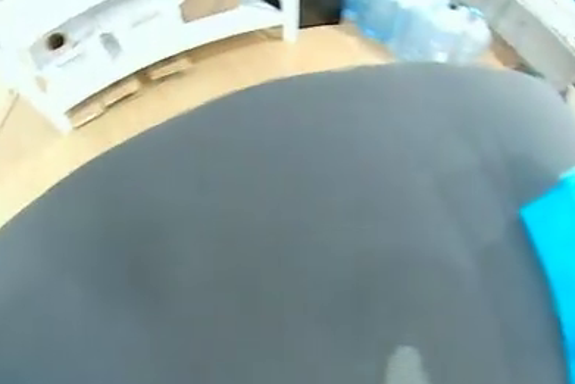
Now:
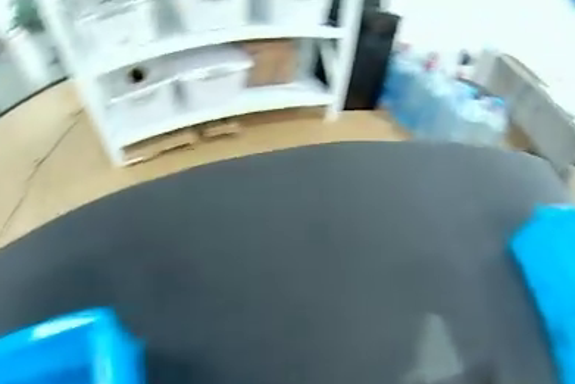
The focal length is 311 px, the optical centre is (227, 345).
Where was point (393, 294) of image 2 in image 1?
[340, 323]
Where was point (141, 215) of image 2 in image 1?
[18, 263]
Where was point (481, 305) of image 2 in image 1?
[476, 310]
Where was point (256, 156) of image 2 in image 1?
[140, 137]
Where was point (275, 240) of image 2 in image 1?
[165, 268]
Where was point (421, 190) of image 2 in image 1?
[388, 138]
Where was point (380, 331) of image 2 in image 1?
[318, 382]
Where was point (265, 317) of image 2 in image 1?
[161, 383]
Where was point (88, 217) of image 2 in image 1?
out of view
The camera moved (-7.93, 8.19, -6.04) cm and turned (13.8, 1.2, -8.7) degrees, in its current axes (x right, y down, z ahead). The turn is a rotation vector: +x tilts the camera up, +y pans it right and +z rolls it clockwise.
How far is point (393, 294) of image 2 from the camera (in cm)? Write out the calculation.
In image 1: (340, 323)
Lens distortion: too large to triangulate
Depth by eye ≈ 23.4 cm
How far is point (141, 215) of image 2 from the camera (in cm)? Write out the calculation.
In image 1: (18, 263)
Lens distortion: too large to triangulate
Depth by eye ≈ 26.6 cm
